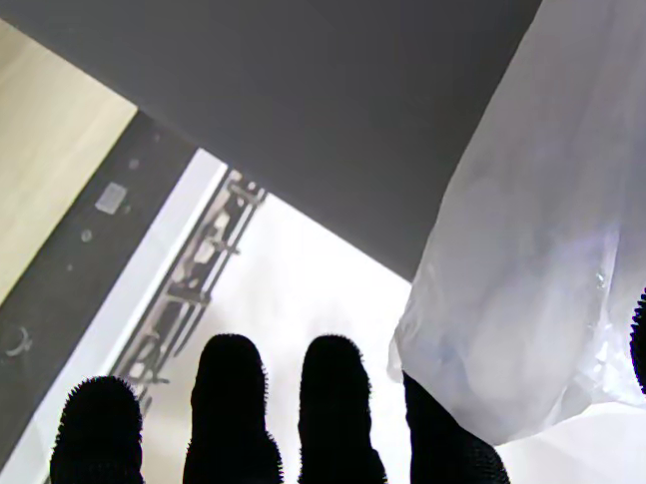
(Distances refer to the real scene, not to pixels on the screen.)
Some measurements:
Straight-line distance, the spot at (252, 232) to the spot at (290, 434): 19 cm.
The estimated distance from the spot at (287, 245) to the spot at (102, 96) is 20 cm.
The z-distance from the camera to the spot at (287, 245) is 53 cm.
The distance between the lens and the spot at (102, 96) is 43 cm.
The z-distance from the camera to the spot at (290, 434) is 46 cm.
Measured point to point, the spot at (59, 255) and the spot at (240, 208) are 15 cm apart.
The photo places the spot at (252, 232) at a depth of 53 cm.
